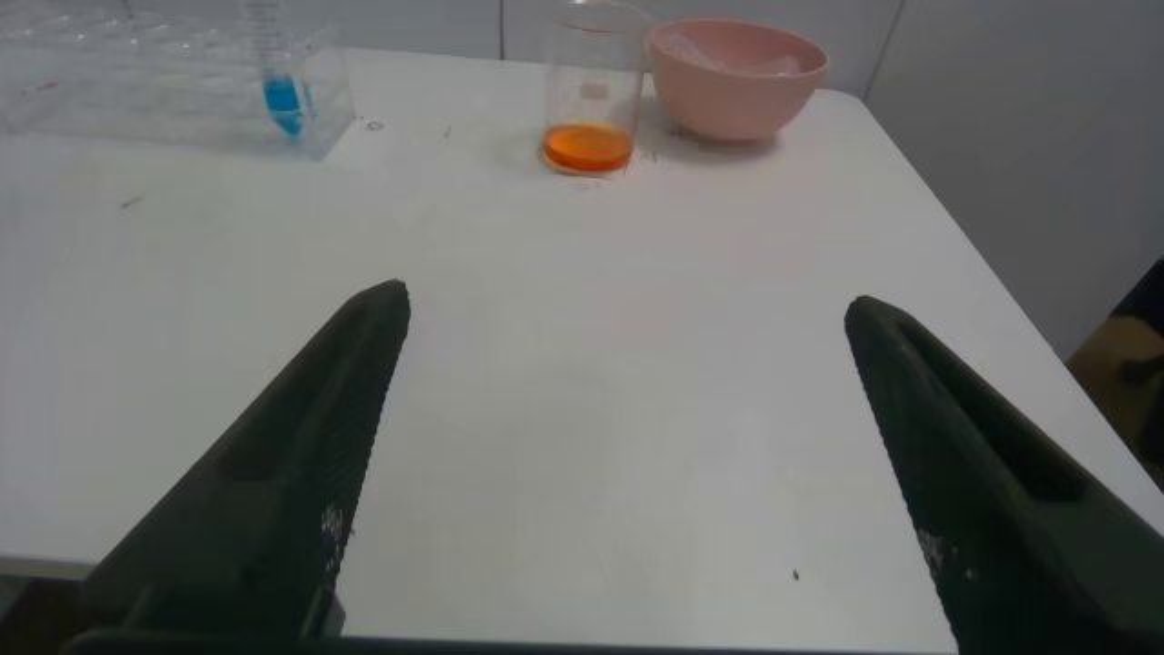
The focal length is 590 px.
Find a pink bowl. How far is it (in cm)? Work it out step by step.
Location: (733, 100)
Opposite edges: (655, 76), (816, 86)
Size in pixels = sqrt((816 - 655)**2 + (86 - 76)**2) = 161 px
True size ~ 12.6 cm
Depth = focal length * true size / size in pixels = 590 * 12.6 / 161 = 46.2 cm
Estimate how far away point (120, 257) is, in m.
0.348
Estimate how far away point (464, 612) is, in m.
0.210
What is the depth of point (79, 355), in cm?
28.9
